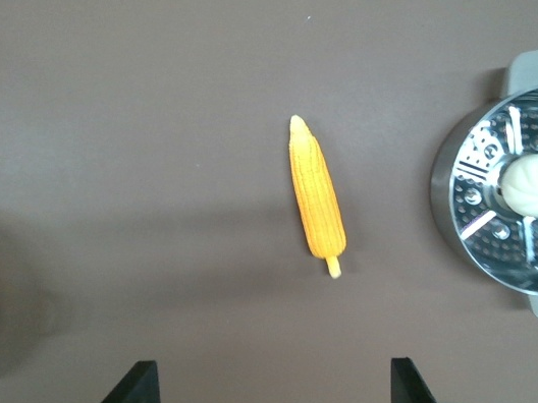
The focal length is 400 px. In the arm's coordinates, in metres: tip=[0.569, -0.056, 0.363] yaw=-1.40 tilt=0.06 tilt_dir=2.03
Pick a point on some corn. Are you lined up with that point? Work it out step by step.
Corn: at (312, 181)
Going straight down, the gripper lands at: (305, 233)
Gap right in the image ≈ 0.009 m
Gap up in the image ≈ 0.065 m
Image right, in the arm's axes = (cos(yaw), sin(yaw)) = (cos(-1.40), sin(-1.40)) = (0.170, -0.985)
Image up, in the arm's axes = (-sin(yaw), cos(yaw)) = (0.985, 0.170)
Move = gap right × image right + gap up × image up = 0.009 × (0.170, -0.985) + 0.065 × (0.985, 0.170) = (0.066, 0.002) m
New position = tip + move = (0.569, -0.056) + (0.066, 0.002) = (0.635, -0.054) m
Length of the move = √(0.066² + 0.002²) = 0.066 m
Lined up (within 0.02 m)? 0.066 ≥ 0.02, so no
